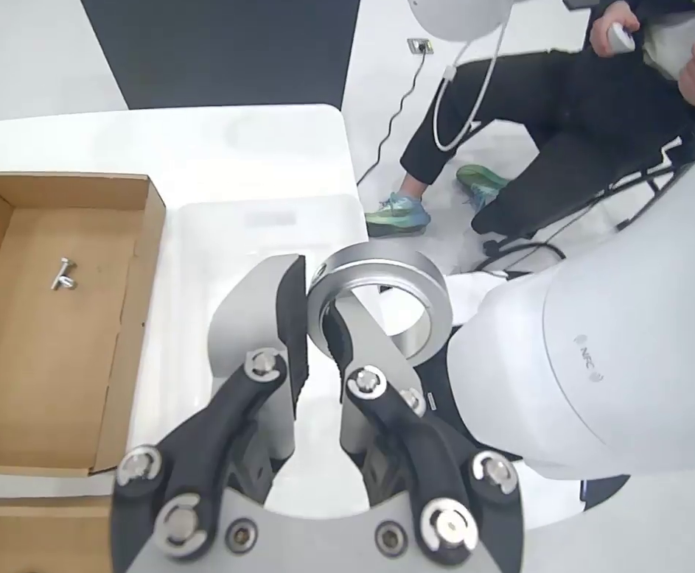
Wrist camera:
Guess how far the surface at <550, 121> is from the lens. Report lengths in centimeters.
104.2 cm

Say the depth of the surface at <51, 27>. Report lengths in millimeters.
1521 mm

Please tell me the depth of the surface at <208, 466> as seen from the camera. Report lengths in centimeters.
6.6 cm

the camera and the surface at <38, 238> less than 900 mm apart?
yes

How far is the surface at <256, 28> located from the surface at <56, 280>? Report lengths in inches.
37.1 in

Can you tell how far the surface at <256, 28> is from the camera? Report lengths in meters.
0.967 m

